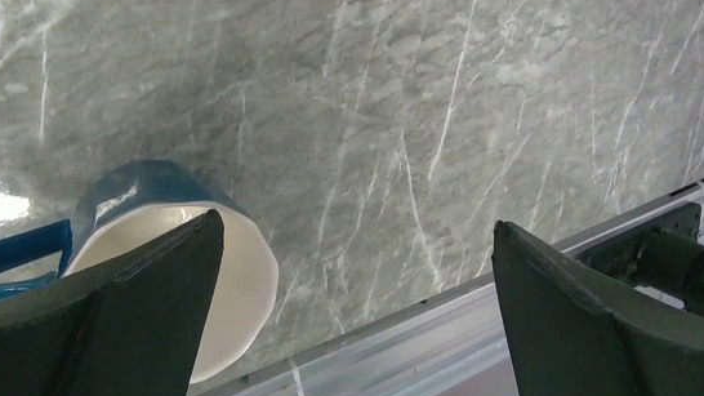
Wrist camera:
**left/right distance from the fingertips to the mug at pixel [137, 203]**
left by 0.085 meters

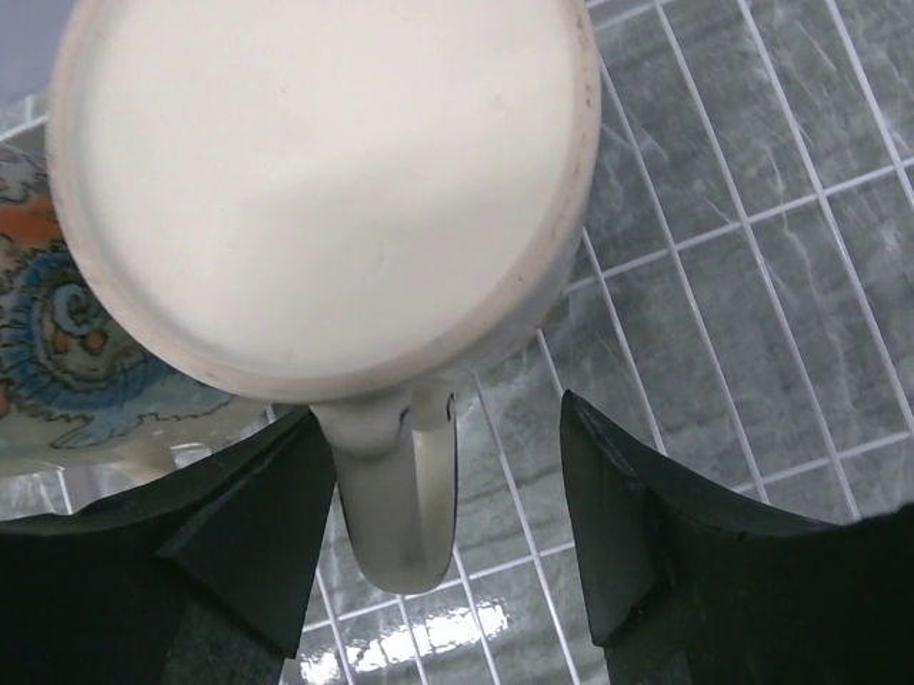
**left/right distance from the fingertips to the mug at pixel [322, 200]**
left by 0.019 meters

